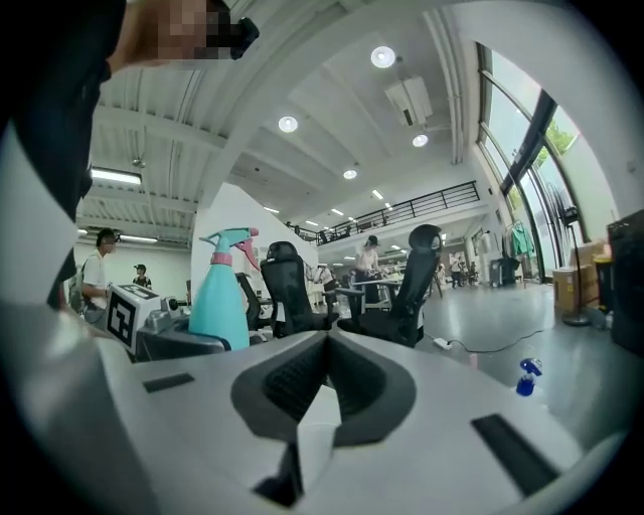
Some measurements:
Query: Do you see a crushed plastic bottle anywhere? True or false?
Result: False.
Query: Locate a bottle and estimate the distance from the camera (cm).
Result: <219, 303>, 15 cm
